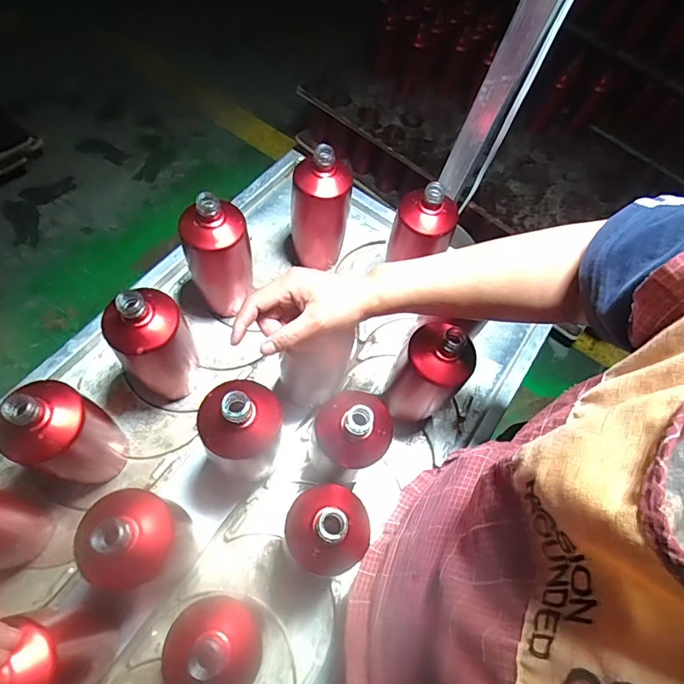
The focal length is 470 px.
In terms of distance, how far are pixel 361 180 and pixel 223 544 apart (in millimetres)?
1447

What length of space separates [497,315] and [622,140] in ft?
5.044

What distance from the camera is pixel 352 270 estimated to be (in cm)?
77.2

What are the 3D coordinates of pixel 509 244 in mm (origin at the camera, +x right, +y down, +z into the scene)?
(154, -90, 429)

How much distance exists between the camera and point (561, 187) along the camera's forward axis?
1.472 m

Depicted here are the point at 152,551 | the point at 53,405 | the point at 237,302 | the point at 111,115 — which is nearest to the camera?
the point at 152,551

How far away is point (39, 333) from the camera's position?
1353 millimetres

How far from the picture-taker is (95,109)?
171.3cm

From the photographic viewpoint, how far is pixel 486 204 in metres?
1.417

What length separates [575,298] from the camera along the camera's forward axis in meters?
0.378

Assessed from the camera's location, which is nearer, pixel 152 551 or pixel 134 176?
pixel 152 551

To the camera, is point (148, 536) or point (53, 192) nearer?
point (148, 536)

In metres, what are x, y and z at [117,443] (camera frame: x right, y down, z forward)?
(-0.274, 0.124, 0.568)

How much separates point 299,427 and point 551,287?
0.375m

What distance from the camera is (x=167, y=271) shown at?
0.713m

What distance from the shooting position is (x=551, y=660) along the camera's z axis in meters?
0.201

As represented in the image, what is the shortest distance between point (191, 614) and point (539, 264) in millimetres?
423

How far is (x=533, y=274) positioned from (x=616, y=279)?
88 millimetres

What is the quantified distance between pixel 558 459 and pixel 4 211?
1.796 m

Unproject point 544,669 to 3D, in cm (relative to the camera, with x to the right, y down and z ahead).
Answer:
(8.8, 14.2, 20.3)

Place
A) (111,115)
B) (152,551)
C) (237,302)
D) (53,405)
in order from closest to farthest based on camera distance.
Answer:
(152,551), (53,405), (237,302), (111,115)

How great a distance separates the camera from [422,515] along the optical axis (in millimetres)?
449

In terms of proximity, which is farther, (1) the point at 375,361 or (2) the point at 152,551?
(1) the point at 375,361
